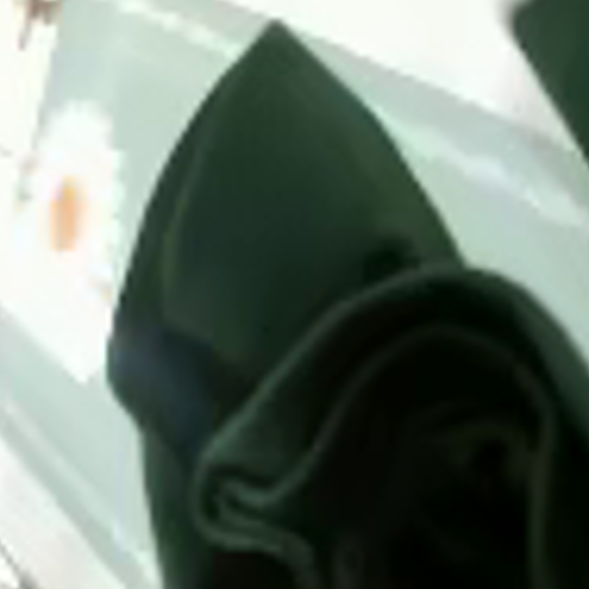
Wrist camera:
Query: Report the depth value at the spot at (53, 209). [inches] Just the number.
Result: 30.8
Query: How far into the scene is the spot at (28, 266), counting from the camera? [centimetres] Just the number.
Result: 80.5
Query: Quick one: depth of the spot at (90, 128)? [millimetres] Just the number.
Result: 747
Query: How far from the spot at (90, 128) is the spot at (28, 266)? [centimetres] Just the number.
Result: 10.1
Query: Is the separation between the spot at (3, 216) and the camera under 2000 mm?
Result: yes
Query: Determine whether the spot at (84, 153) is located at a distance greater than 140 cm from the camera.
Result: no
